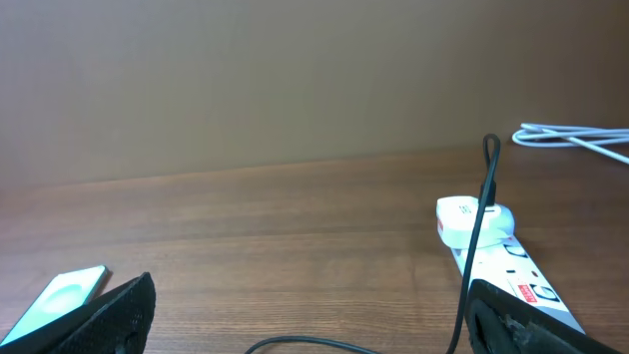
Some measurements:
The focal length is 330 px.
I need the actual distance from point 110,180 to point 478,336, not the on-screen one. Measure in centimetres.
about 77.5 centimetres
Which is further off, point 189,126 or point 543,41?
point 189,126
Give me the direct distance from point 369,53 to point 217,82. Measure in centimetres.
about 27.6 centimetres
